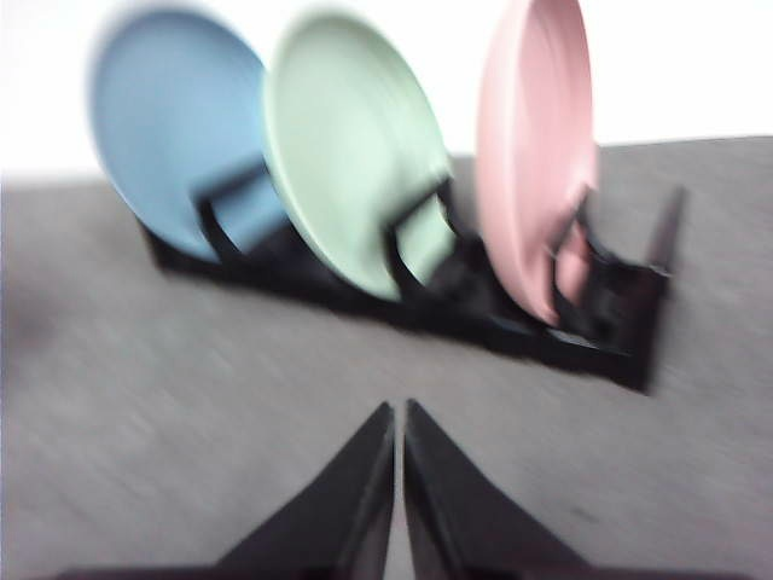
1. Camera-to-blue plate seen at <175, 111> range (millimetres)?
457 mm
